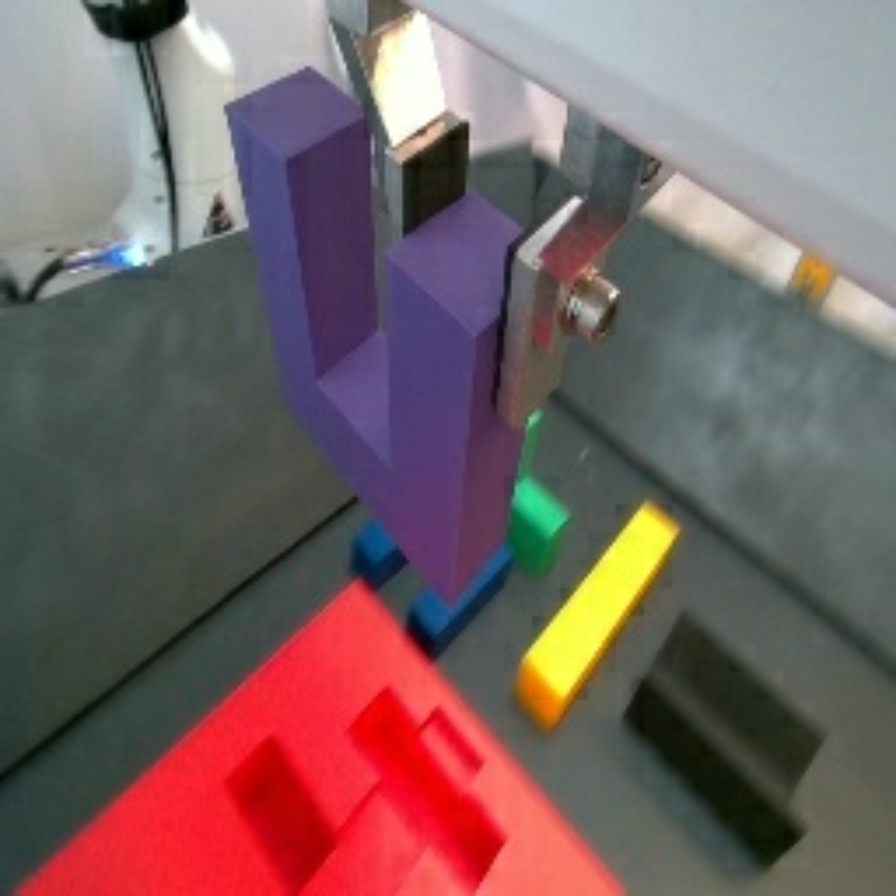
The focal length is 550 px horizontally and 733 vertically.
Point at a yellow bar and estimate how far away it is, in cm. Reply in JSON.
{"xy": [575, 642], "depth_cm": 43.0}
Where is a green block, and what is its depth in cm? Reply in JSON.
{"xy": [540, 519], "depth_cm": 49.1}
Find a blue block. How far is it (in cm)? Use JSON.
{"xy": [435, 624], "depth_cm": 42.9}
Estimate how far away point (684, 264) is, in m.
0.633
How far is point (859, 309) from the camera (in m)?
0.605
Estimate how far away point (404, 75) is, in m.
0.123
